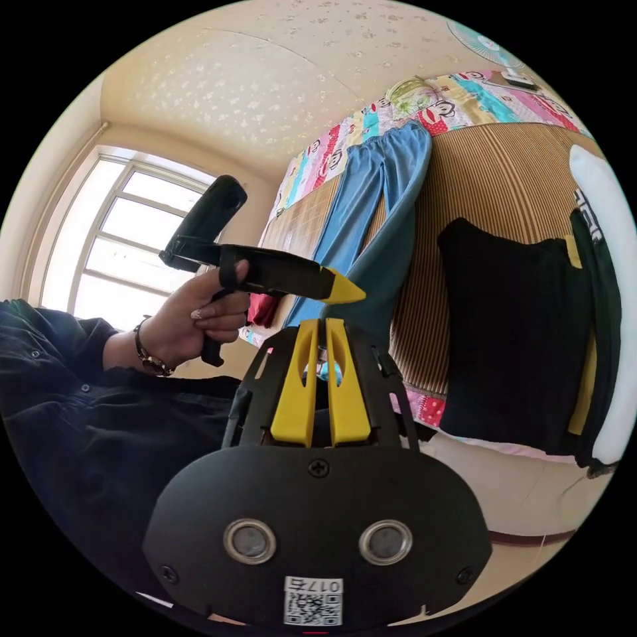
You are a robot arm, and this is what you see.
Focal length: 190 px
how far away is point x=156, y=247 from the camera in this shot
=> 161.0 cm
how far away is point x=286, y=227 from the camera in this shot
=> 118.7 cm
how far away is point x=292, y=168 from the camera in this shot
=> 158.2 cm
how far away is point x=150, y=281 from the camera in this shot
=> 162.7 cm
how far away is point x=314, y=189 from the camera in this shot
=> 103.9 cm
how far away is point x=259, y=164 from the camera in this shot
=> 172.5 cm
